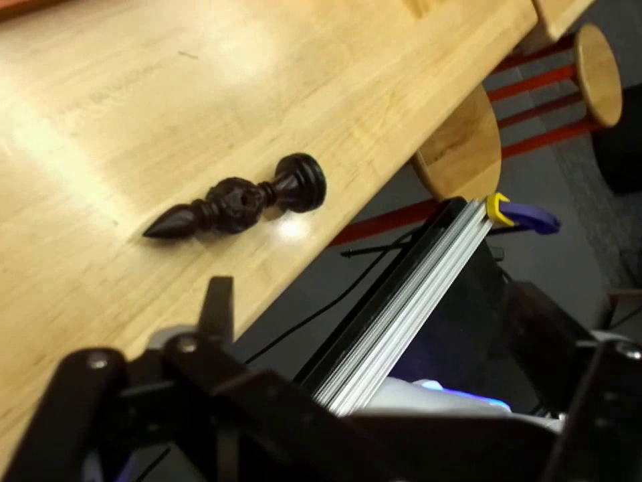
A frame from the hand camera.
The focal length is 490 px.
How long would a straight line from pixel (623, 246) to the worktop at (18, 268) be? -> 3.311m.
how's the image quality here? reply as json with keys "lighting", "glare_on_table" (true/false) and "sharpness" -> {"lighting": "bright on the table, dim below it", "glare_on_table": true, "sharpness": "a bit soft"}
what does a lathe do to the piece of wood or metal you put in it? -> it spins the piece around so a cutting tool can shape it.
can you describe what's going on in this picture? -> a dark, carved, turned piece with a pointed end is lying on its side on a light wooden table. black gripper parts stick into the bottom of the view, and past the table edge there are wooden stools with red legs on a grey floor. a metal bar with a yellow and purple clamp-like thing on its end also sits beside the table.
